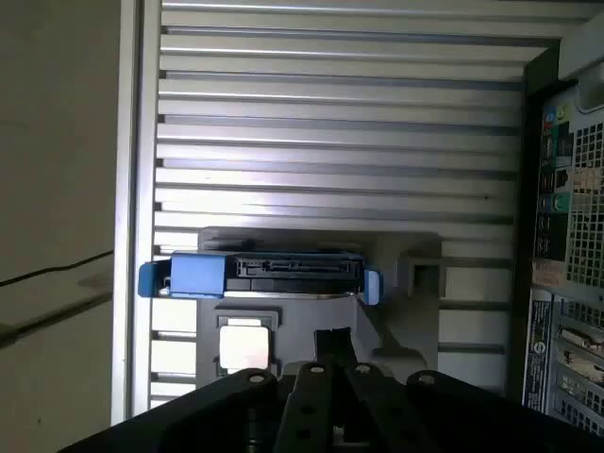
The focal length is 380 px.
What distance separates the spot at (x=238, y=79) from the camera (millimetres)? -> Roughly 335 millimetres
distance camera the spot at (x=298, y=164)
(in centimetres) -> Roughly 33.4 centimetres
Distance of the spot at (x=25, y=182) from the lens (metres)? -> Roughly 1.159 metres
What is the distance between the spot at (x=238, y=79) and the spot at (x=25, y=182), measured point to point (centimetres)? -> Roughly 115.4 centimetres
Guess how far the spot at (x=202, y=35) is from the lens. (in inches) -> Roughly 13.2 inches
